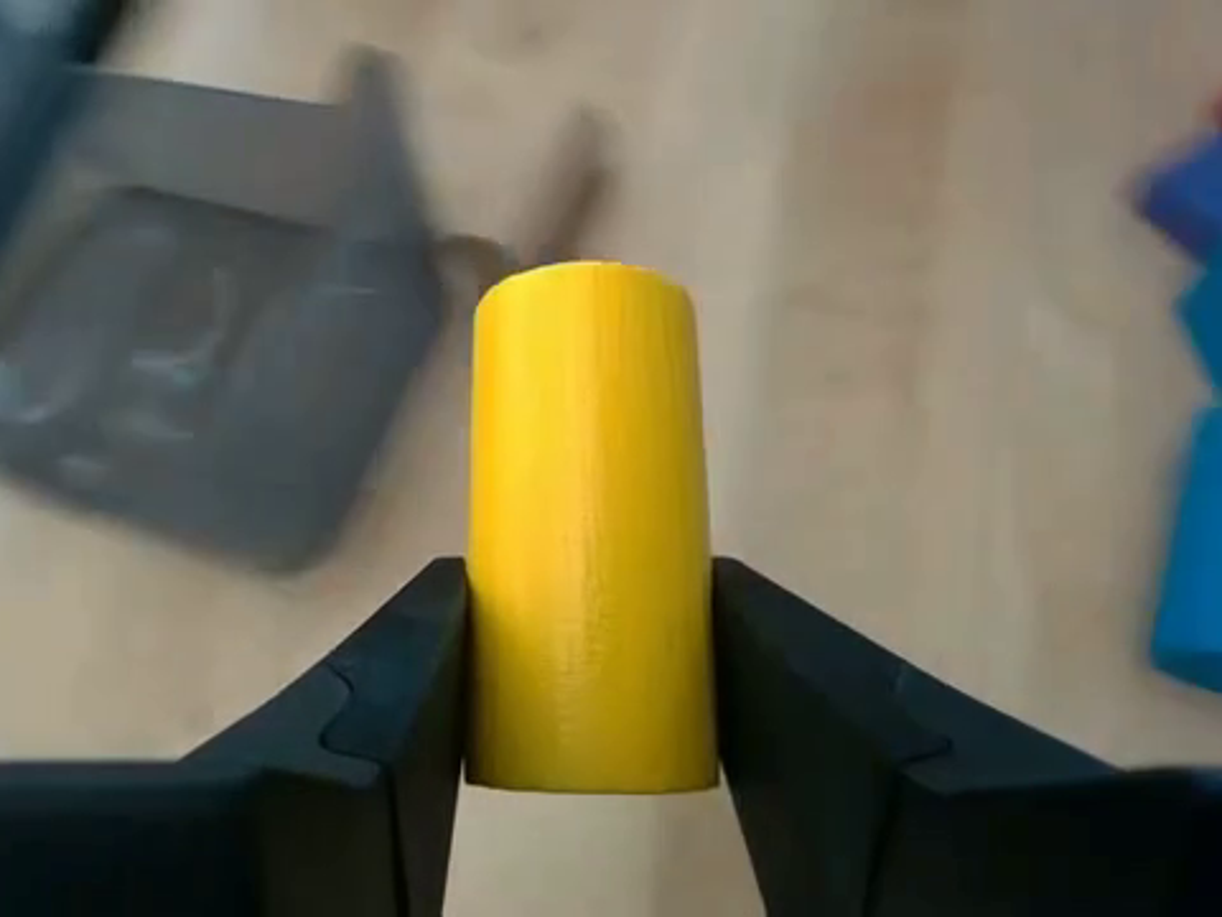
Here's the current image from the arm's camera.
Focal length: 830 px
If you measured the yellow cylinder block with a tape, what would you get along its longest side? Use a full sentence.
=> The real-world length of the yellow cylinder block comes to approximately 2.3in.
Teleop here, how wide is the yellow cylinder block so I can set the jaws? Use a full sentence.
=> To fit around the yellow cylinder block, the fingers should spread 1.1in.
So how far away from us is the yellow cylinder block in this picture? Use a full sentence.
=> In this image, the depth of the yellow cylinder block is roughly 3.4in.
